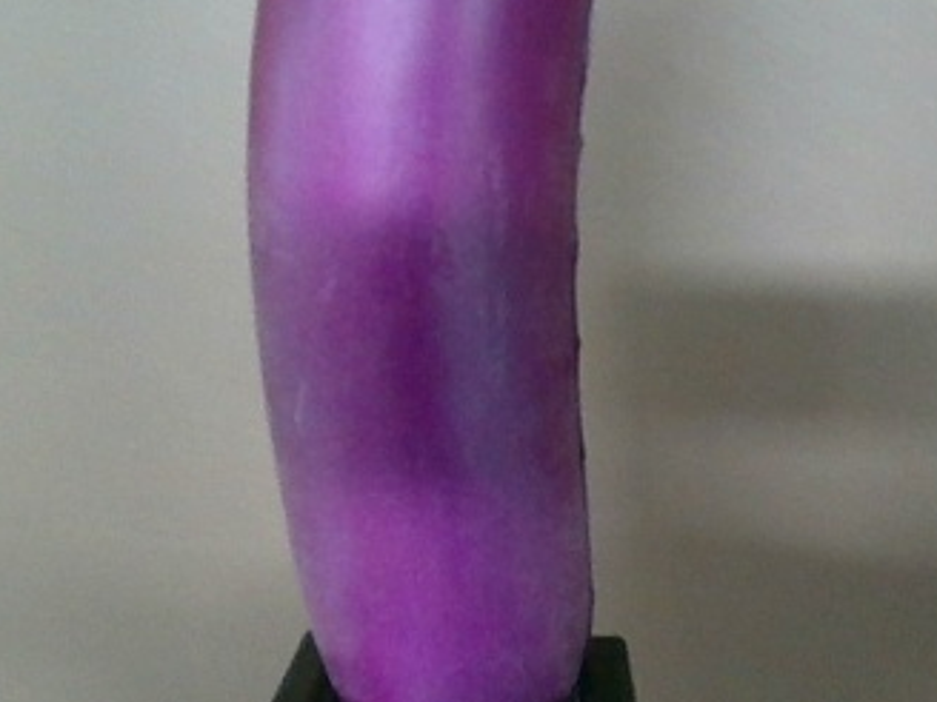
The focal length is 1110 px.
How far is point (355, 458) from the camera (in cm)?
12.0
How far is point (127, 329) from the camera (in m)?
0.27
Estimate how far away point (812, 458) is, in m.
0.25
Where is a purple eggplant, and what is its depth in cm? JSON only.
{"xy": [424, 15], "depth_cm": 10.5}
